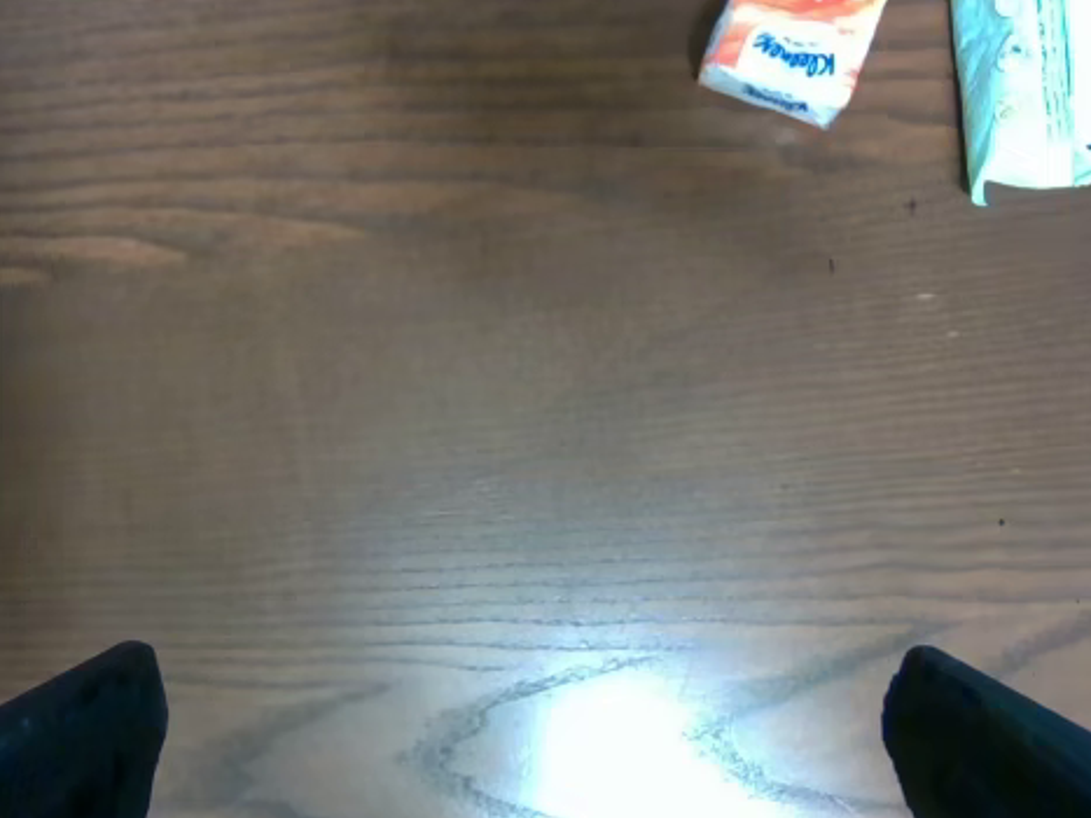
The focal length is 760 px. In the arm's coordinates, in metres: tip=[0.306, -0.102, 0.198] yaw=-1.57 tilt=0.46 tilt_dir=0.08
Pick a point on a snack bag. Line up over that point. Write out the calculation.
Snack bag: pixel (786, 52)
Where the gripper would land: (537, 505)
Gap right in the picture ≈ 0.085 m
Gap up in the picture ≈ 0.166 m
Picture right, in the arm's axes = (cos(yaw), sin(yaw)) = (cos(-1.57), sin(-1.57)) = (0.001, -1.000)
Picture up, in the arm's axes = (-sin(yaw), cos(yaw)) = (1.000, 0.001)
Move = gap right × picture right + gap up × picture up = 0.085 × (0.001, -1.000) + 0.166 × (1.000, 0.001) = (0.166, -0.085) m
New position = tip + move = (0.306, -0.102) + (0.166, -0.085) = (0.472, -0.187) m
Distance to move = √(0.166² + (-0.085)²) = 0.186 m
Lined up already (within 0.02 m)? 0.186 ≥ 0.02, so no
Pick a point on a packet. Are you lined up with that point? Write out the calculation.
Packet: pixel (1071, 118)
Where the gripper would land: (537, 505)
Gap right in the picture ≈ 0.190 m
Gap up in the picture ≈ 0.147 m
Picture right, in the arm's axes = (cos(yaw), sin(yaw)) = (cos(-1.57), sin(-1.57)) = (0.001, -1.000)
Picture up, in the arm's axes = (-sin(yaw), cos(yaw)) = (1.000, 0.001)
Move = gap right × picture right + gap up × picture up = 0.190 × (0.001, -1.000) + 0.147 × (1.000, 0.001) = (0.147, -0.190) m
New position = tip + move = (0.306, -0.102) + (0.147, -0.190) = (0.453, -0.292) m
Distance to move = √(0.147² + (-0.190)²) = 0.240 m
Lined up (within 0.02 m)? 0.240 ≥ 0.02, so no
